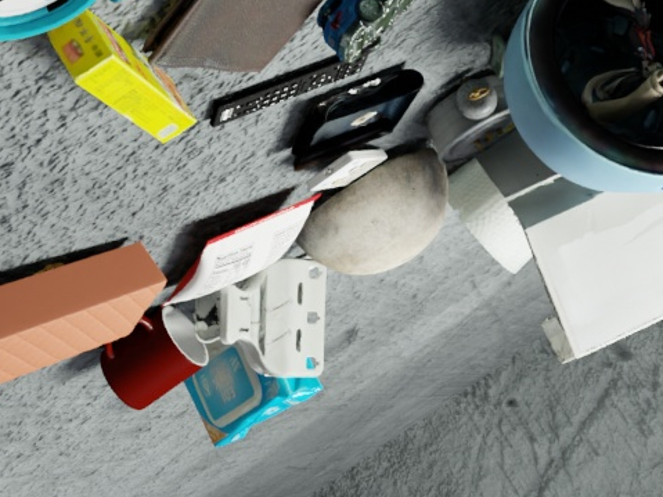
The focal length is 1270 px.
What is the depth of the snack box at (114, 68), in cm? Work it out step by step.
Opposite edges: (59, 25), (182, 132)
Real size: about 10.4 cm
Apparent size = sqrt((182 - 59)^2 + (132 - 25)^2) = 163 px
Depth = focal length * real size / apparent size = 1270 * 10.4 / 163 = 81.0 cm
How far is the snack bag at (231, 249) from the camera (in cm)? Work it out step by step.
Opposite edges: (163, 303), (317, 195)
Real size: about 17.9 cm
Apparent size = sqrt((317 - 163)^2 + (303 - 195)^2) = 188 px
Depth = focal length * real size / apparent size = 1270 * 17.9 / 188 = 120.9 cm
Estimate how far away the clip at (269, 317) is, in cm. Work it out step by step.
Opposite edges: (194, 316), (325, 316)
Real size: about 13.5 cm
Apparent size = 325 - 194 = 131 px
Depth = focal length * real size / apparent size = 1270 * 13.5 / 131 = 130.9 cm
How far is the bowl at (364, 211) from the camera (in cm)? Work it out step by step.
Opposite edges: (308, 255), (445, 166)
Real size: about 16.9 cm
Apparent size = sqrt((445 - 308)^2 + (255 - 166)^2) = 163 px
Depth = focal length * real size / apparent size = 1270 * 16.9 / 163 = 131.7 cm
